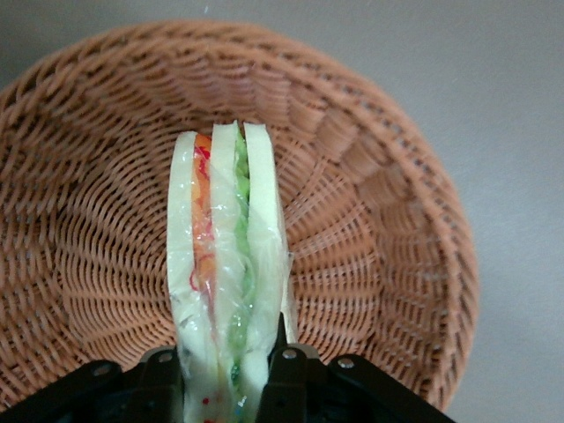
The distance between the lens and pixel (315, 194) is eight inches.
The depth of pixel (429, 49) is eight inches.
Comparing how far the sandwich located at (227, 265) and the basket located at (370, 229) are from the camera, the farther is the basket.
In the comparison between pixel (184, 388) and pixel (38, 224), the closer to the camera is pixel (184, 388).
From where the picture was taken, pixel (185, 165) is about six inches away.
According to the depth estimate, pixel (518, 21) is eight inches from the camera.
